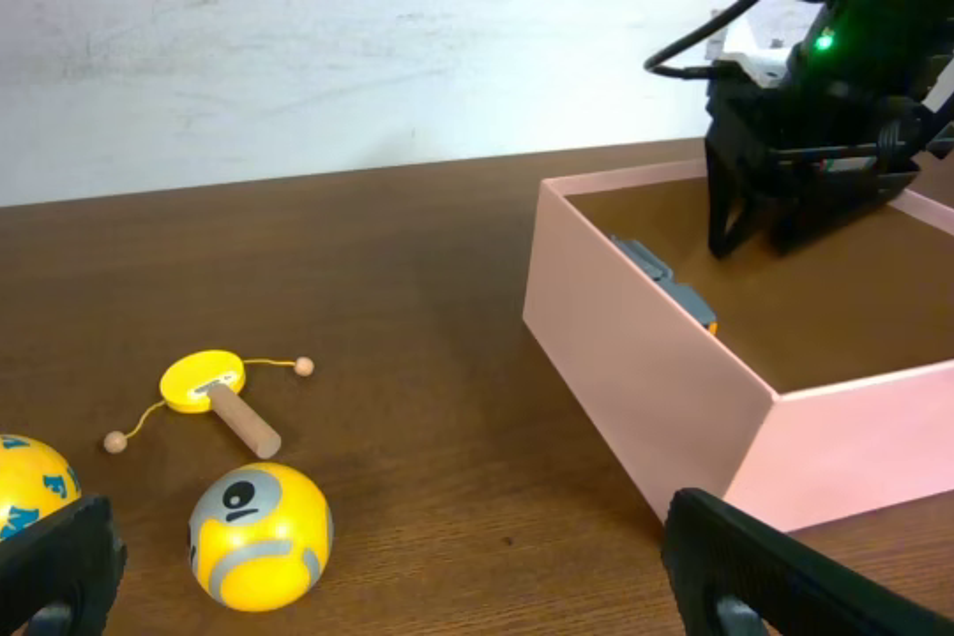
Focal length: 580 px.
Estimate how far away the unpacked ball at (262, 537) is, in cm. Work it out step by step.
Real size ≈ 5.5 cm
Edge pixels: (189, 537), (333, 537)
Apparent size = 333 - 189 = 144 px
Depth = focal length * real size / apparent size = 580 * 5.5 / 144 = 22.2 cm
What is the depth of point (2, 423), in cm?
33.0
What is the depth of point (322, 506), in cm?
23.2
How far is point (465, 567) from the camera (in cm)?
25.5
